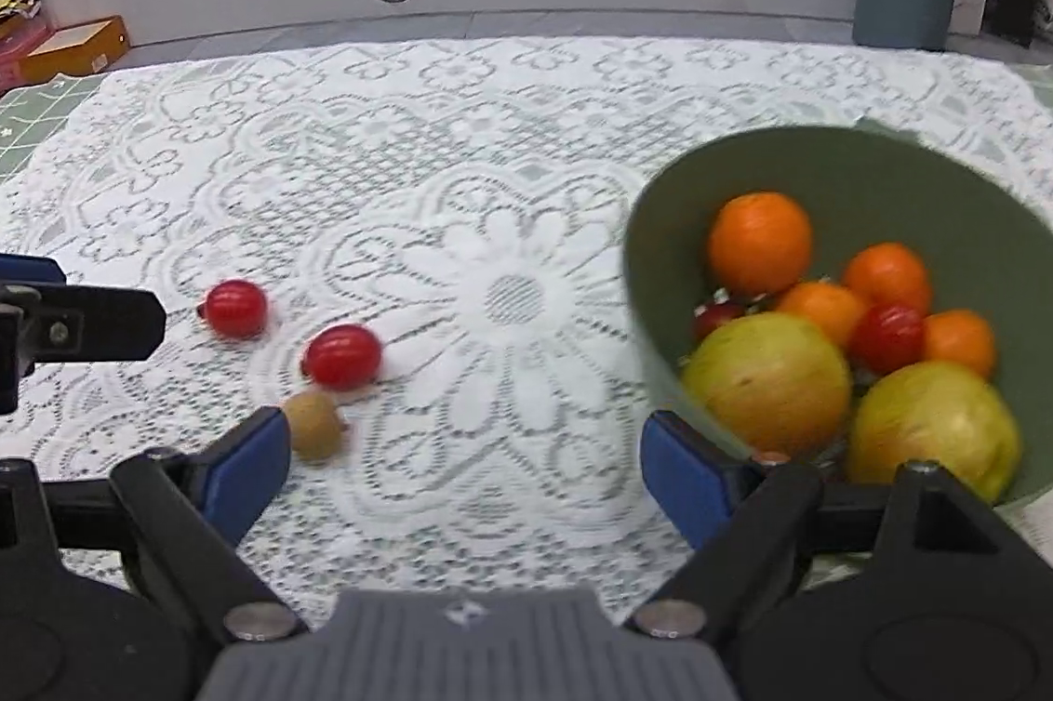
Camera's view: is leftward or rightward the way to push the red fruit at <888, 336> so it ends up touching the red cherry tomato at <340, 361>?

Leftward.

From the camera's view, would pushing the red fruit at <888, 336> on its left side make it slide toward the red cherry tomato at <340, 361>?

No.

